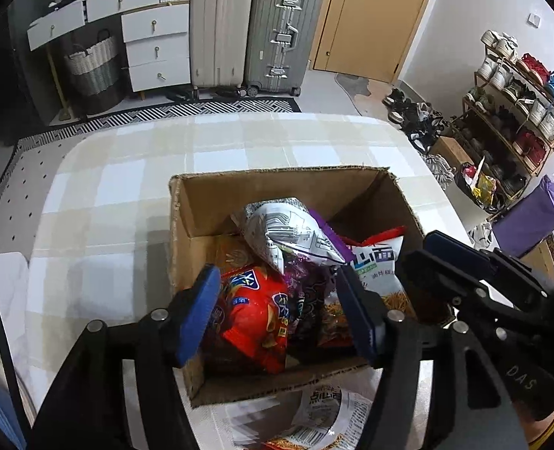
Judging from the image, how far is the point located at (311,304) from the checked counter located at (113,182) in inches? Don't use digits. twelve inches
Compute the norm of the vector from the point at (260,74) to the white-and-grey crinkled bag located at (285,232). Report lengths in inches. Don't use digits. fifty-two inches
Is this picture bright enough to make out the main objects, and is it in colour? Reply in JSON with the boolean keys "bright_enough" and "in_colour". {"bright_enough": true, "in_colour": true}
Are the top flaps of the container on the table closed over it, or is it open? It's open at the top
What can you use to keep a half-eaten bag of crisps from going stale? A clip or an airtight container
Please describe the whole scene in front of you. Your black gripper is reaching over an open cardboard box holding several colourful, shiny packets, on a surface with a pale checked pattern. Another packet lies outside the box, close to you. Further back there are white drawers, a grey suitcase, a wooden door and a rack of shoes.
please estimate depth for the point at (260,74)
Report lengths in inches. Don't use digits. forty-six inches
I want to know how far the checked counter located at (113,182) is from the camera. Report lengths in inches. Don't use digits. eleven inches
